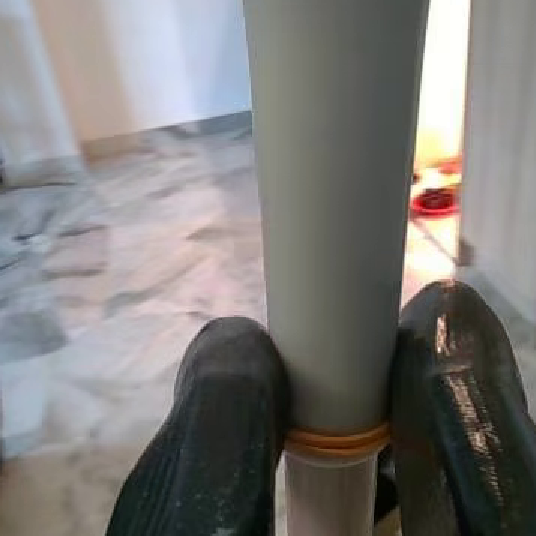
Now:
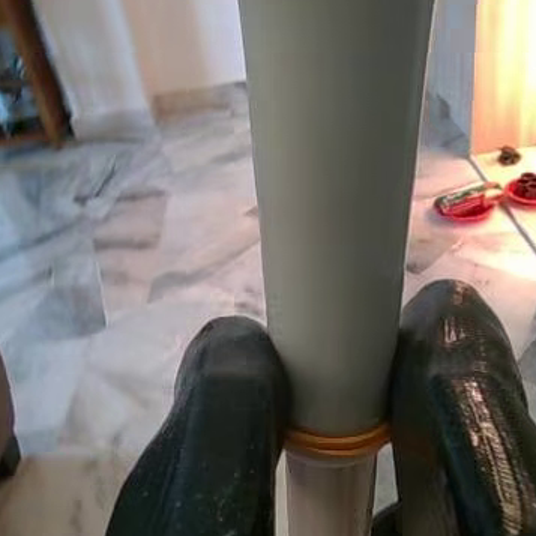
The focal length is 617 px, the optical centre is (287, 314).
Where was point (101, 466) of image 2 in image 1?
[84, 458]
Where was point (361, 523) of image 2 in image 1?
on the gripper
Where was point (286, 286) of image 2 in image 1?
on the gripper
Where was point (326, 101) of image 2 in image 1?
moved
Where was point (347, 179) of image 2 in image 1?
moved
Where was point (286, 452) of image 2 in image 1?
on the gripper
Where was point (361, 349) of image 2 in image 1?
on the gripper
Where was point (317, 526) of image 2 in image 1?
on the gripper
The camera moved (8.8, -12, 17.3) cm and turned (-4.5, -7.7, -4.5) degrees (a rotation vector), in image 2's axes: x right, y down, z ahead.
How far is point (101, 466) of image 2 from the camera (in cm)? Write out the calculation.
Same point in image 1: (84, 458)
Lens distortion: small
Without the rotation = (84, 458) rotated by (4.5, 7.7, 4.5) degrees = (166, 391)
Parallax in y = 391 − 466 = -75 px
Pixels from centre = 391 − 314 = 77 px
Depth = (focal length × move down − pixels from centre × move ahead) / parallax = (617 × (-12) − 77 × 17.3) / (-75) = (-7404 − 1332.1) / (-75) = -8736.1 / (-75) = 116.5 cm
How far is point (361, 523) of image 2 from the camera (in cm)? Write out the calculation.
Same point in image 1: it moves with the camera, so can't triangulate
Estimated depth ≈ 12.1 cm
